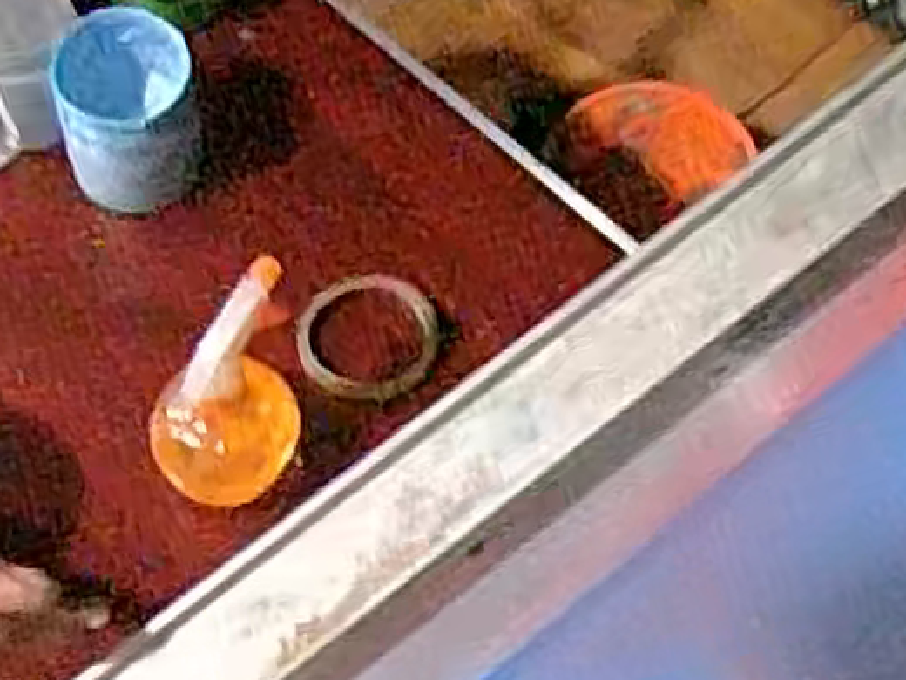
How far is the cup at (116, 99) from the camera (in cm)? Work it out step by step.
Opposite edges: (125, 6), (125, 217)
True span: about 13.6 cm
Span in pixels = 217 - 6 = 211 px
Focal length: about 1370 px
Distance = focal length * true span / span in pixels = 1370 * 13.6 / 211 = 88.3 cm
